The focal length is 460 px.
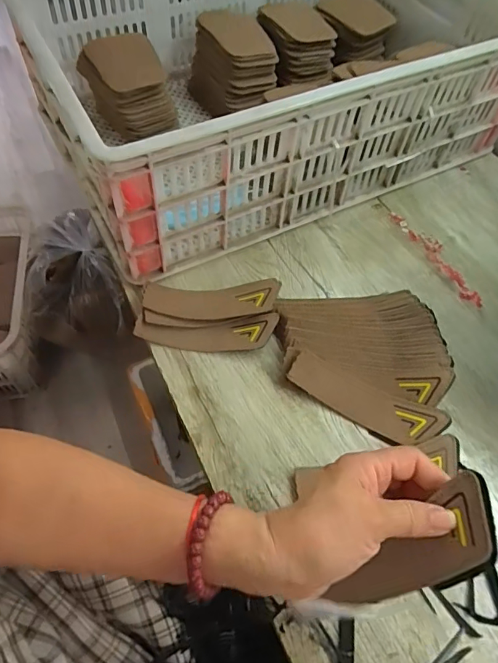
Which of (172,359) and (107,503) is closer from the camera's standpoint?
(107,503)

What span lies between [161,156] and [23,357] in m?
0.692

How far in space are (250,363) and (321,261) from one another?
0.179 m

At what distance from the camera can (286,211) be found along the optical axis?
1.920ft

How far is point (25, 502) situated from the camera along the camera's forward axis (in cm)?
28.1

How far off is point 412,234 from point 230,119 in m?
0.320

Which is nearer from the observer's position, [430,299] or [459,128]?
[430,299]

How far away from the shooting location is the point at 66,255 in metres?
0.941

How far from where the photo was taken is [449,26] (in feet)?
2.251

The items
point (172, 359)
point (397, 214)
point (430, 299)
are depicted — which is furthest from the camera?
point (397, 214)

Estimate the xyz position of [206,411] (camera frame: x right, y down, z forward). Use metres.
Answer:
(-0.043, 0.077, 0.459)

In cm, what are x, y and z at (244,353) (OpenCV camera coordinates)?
(-0.5, 2.2, 49.4)

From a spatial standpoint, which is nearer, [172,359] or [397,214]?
[172,359]

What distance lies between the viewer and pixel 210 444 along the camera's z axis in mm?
441

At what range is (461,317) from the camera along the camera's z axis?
1.792 ft

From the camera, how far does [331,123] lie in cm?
50.4

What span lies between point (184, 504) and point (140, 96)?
563 mm

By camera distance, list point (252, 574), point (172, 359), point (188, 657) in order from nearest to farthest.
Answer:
point (252, 574)
point (188, 657)
point (172, 359)

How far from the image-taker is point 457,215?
647mm

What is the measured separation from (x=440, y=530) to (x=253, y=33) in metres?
0.879

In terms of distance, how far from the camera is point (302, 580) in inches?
10.63

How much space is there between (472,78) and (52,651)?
27.97 inches

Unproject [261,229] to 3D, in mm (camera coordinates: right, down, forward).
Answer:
(15, -133, 589)
